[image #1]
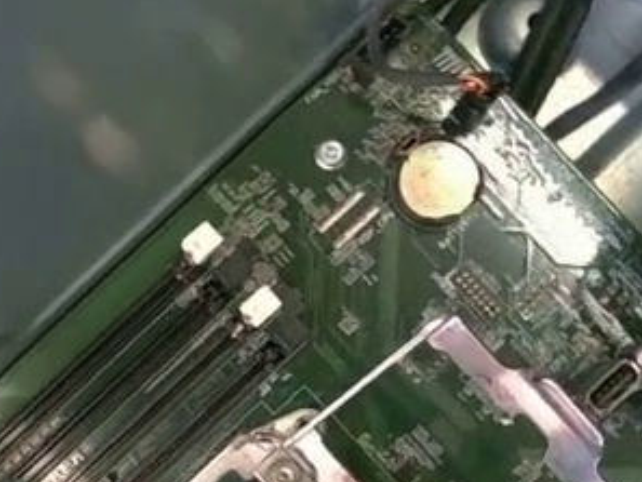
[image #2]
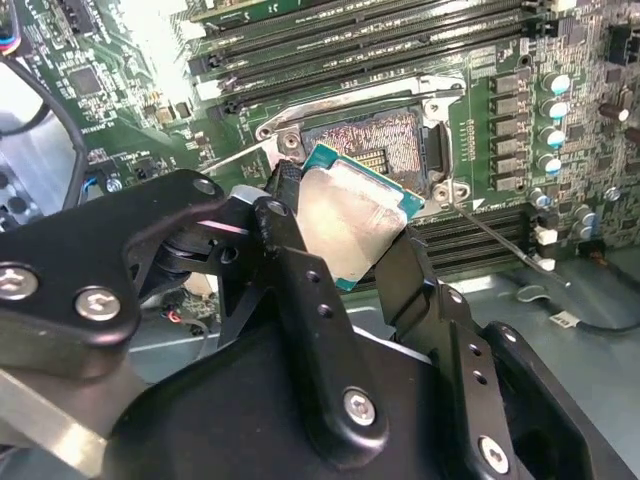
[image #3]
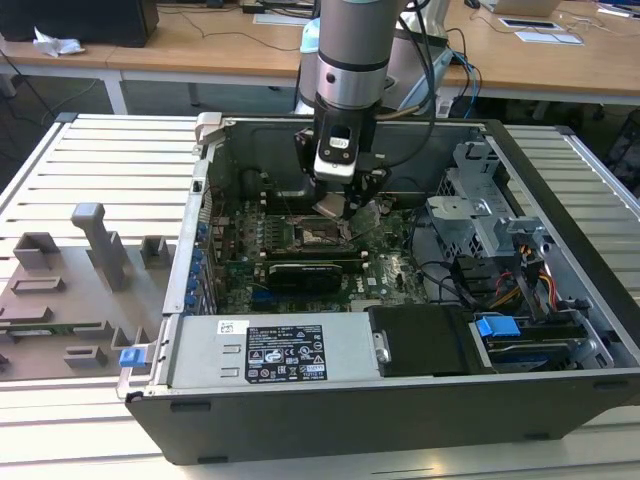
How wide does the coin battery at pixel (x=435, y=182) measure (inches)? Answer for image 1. 0.9
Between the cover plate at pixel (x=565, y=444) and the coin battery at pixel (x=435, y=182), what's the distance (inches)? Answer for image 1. 2.9
